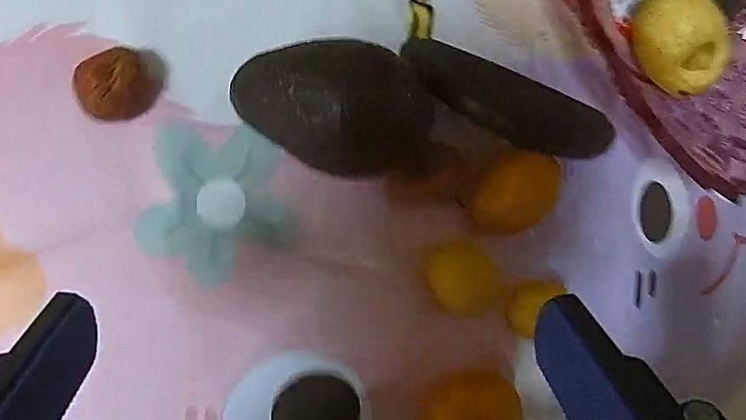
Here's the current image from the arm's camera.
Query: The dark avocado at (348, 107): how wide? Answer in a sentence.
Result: The real-world width of the dark avocado at (348, 107) is close to 5.3 centimetres.
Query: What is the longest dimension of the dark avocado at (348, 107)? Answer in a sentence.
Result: The maximum extent of the dark avocado at (348, 107) is roughly 8.1 centimetres.
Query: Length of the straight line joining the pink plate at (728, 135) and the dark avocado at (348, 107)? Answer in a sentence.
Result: The straight-line distance between the pink plate at (728, 135) and the dark avocado at (348, 107) is 27.9 centimetres.
